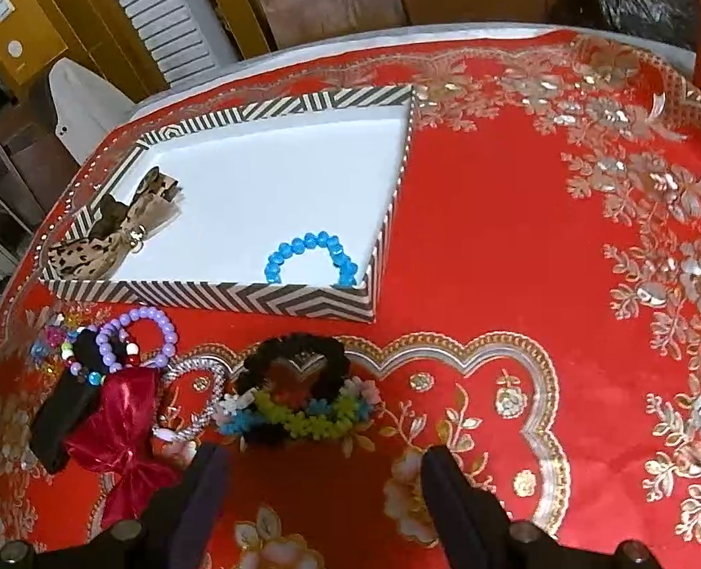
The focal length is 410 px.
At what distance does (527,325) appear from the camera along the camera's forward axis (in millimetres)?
211

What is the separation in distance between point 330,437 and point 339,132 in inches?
11.13

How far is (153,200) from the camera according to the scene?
13.58 inches

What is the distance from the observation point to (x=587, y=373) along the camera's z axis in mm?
185

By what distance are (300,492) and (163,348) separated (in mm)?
139

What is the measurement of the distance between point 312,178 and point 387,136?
8.0 centimetres

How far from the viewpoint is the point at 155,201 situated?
1.135ft

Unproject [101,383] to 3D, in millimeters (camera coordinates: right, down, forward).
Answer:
(-169, 62, 230)

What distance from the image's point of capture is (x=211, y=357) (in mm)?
246

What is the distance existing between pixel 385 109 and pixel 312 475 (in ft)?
1.033

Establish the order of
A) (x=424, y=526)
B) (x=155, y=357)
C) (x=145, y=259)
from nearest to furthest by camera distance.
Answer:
1. (x=424, y=526)
2. (x=155, y=357)
3. (x=145, y=259)

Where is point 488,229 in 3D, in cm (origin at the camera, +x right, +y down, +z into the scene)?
(9.2, -3.9, 25.9)

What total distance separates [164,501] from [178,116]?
0.584m

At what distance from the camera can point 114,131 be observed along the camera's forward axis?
23.60 inches

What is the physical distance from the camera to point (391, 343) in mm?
224

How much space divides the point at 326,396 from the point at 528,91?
0.370 meters

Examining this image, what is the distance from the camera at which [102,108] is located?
84.5cm

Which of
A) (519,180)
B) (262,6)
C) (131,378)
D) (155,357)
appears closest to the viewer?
(131,378)

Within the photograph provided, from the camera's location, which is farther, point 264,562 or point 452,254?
point 452,254

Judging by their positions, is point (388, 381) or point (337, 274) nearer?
point (388, 381)

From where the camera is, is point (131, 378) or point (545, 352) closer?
point (545, 352)

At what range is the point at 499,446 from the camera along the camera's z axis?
0.176 metres

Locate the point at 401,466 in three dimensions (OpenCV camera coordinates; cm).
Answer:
(2.6, 8.8, 18.1)
